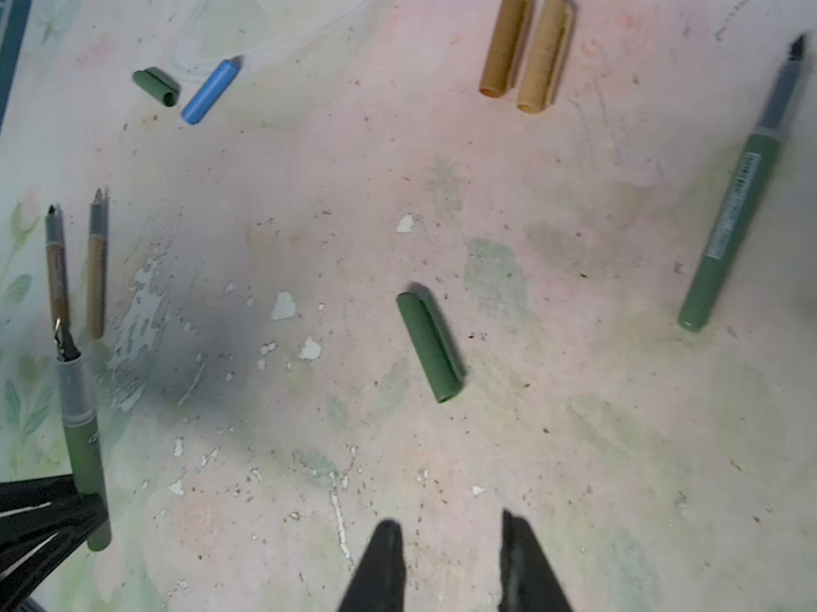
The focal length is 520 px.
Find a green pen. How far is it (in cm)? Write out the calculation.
Location: (764, 146)
Opposite edges: (685, 327), (805, 47)
Span in pixels = √((805 − 685)² + (327 − 47)²) = 305 px
True span ≈ 12.0 cm
Depth = focal length × true span ÷ span in pixels = 520 × 12.0 ÷ 305 = 20.5 cm
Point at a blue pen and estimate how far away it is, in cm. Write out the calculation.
Location: (211, 88)
Opposite edges: (186, 121), (236, 58)
Span in pixels = √((236 − 186)² + (121 − 58)²) = 80 px
True span ≈ 6.2 cm
Depth = focal length × true span ÷ span in pixels = 520 × 6.2 ÷ 80 = 40.3 cm
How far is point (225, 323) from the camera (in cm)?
36.1
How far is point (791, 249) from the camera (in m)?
0.211
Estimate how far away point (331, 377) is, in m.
0.310
